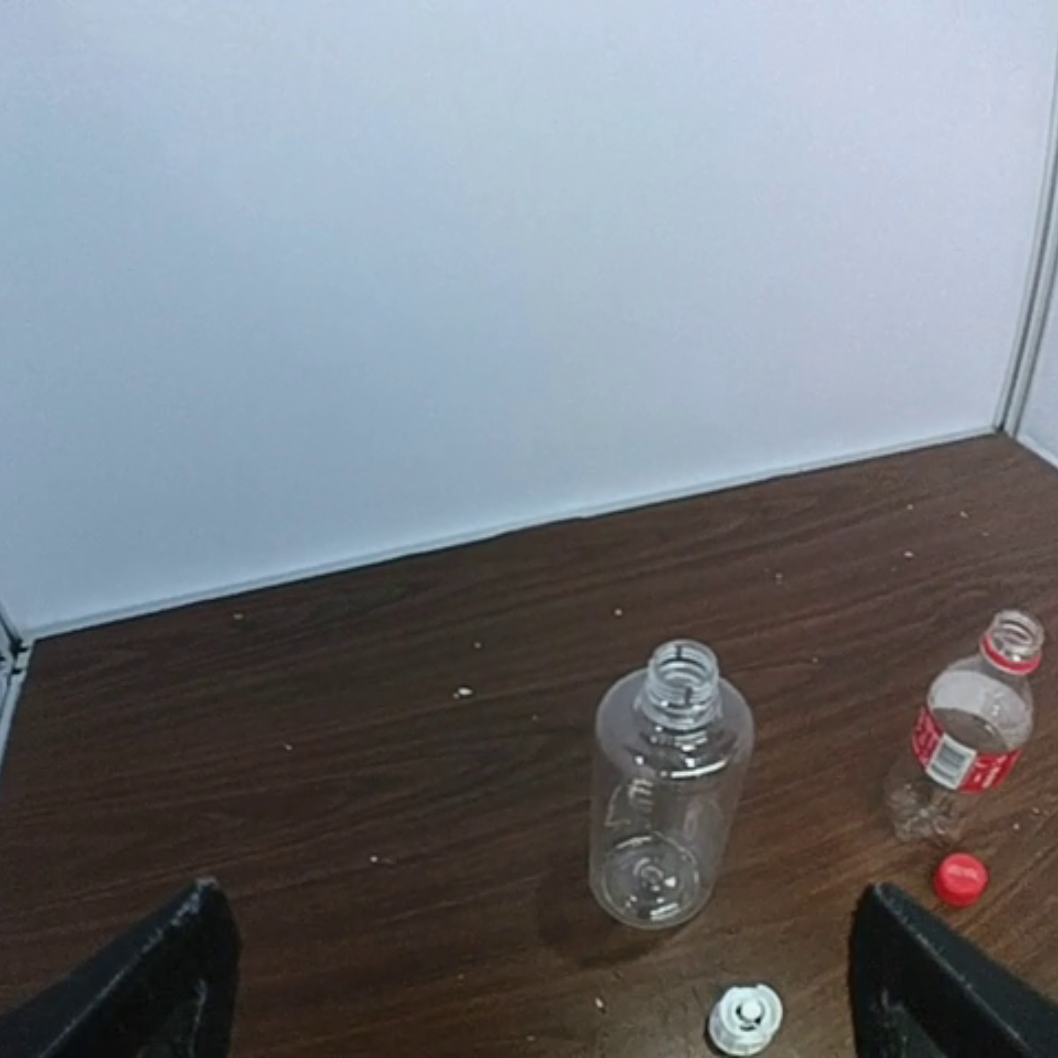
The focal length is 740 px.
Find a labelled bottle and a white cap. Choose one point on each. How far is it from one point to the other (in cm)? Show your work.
Labelled bottle: pixel (675, 728), depth ≈ 28.2 cm
White cap: pixel (743, 1023), depth ≈ 29.3 cm
Gap across the image ≈ 16.0 cm
Depth gap = 29.3 - 28.2 = 1.1 cm
Distance = √(gap across the image² + depth gap²) = √(16.0² + 1.1²) = 16.0 cm
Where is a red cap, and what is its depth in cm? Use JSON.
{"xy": [959, 882], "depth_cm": 34.3}
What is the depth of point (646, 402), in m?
0.670
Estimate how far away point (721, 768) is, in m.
0.281
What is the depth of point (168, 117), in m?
0.419
